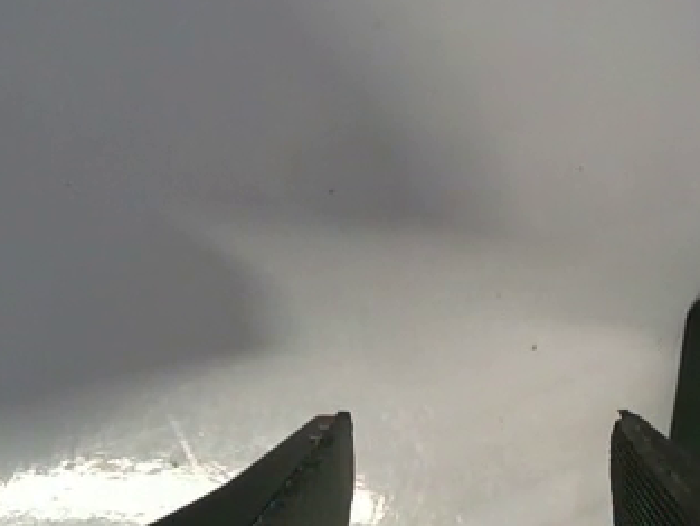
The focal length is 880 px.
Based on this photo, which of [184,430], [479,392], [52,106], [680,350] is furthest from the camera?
[680,350]

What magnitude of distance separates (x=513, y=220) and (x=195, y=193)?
0.209 feet

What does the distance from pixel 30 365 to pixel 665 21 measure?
0.137 m

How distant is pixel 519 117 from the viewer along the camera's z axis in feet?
0.561

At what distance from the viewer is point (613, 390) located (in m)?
0.201

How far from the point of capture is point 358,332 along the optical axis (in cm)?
17.0

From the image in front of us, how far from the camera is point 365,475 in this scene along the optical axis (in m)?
0.179

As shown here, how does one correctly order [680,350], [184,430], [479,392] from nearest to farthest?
[184,430] → [479,392] → [680,350]

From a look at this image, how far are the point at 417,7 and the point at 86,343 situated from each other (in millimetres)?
80

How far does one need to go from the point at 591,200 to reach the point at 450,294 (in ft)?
0.123

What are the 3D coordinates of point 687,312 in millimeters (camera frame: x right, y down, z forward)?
(82, 11, 203)

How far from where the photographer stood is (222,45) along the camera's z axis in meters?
0.146

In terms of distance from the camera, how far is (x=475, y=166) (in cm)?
17.0

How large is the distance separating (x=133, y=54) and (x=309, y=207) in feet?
0.124

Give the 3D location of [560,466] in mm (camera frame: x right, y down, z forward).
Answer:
(50, 48, 201)

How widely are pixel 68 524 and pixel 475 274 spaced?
0.087 m

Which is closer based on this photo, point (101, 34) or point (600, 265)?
point (101, 34)

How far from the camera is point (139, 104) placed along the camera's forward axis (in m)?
0.144

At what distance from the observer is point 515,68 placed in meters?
0.168

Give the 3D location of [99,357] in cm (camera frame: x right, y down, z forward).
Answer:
(-4.0, 1.5, 15.2)

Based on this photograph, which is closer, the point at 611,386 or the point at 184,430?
the point at 184,430

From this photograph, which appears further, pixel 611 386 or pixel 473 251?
pixel 611 386

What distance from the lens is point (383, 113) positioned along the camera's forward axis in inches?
6.29
